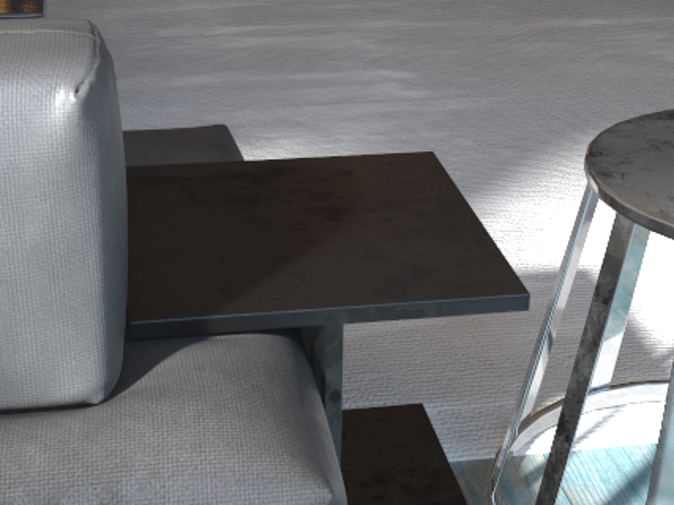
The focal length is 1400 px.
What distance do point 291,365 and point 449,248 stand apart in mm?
258

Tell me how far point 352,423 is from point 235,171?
0.41 m

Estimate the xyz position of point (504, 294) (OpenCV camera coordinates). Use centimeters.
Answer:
(17, 4, 145)

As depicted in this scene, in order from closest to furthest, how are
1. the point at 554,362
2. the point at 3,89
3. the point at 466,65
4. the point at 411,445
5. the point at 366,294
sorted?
the point at 3,89
the point at 366,294
the point at 411,445
the point at 554,362
the point at 466,65

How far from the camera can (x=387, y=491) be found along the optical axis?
1790 millimetres

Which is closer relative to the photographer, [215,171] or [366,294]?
[366,294]

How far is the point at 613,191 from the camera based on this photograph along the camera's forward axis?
4.85ft

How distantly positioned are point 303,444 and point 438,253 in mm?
362

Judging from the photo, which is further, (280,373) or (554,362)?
(554,362)

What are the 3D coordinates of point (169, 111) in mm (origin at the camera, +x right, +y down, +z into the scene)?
(-371, -314, 3101)

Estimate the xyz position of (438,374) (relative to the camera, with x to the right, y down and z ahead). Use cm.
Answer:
(15, 18, 208)

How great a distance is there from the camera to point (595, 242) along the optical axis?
250cm

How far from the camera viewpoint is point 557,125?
3072 mm

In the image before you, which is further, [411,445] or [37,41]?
[411,445]

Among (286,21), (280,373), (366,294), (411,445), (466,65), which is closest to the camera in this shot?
(280,373)

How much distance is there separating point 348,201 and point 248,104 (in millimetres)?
1534

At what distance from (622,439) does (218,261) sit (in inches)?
27.8

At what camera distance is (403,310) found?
4.70 ft

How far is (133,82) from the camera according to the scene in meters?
3.27

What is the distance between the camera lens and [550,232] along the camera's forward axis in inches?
99.9

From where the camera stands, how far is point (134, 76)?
3.31 metres

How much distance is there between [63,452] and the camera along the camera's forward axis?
46.9 inches

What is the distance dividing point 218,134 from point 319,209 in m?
0.36
